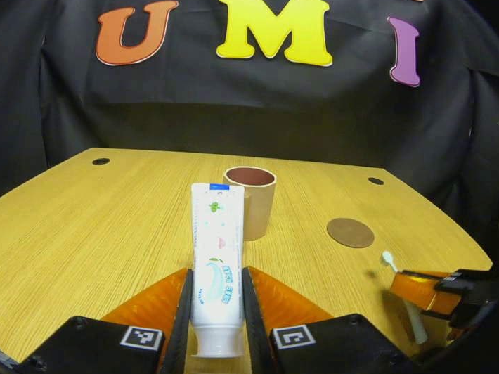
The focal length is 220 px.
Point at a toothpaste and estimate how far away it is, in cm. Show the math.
Position in the image: (216, 253)
Edge pixels: (192, 270), (242, 270)
Apparent size = 242 - 192 = 50 px
Actual size ≈ 3.0 cm
Distance = focal length × actual size / apparent size = 220 × 3.0 / 50 = 13.2 cm
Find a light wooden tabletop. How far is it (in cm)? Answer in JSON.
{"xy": [67, 239], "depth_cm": 26.8}
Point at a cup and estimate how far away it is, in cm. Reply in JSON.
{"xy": [251, 201], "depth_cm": 29.1}
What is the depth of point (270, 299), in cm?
10.4
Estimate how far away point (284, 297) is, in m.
0.105
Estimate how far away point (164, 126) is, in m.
0.644
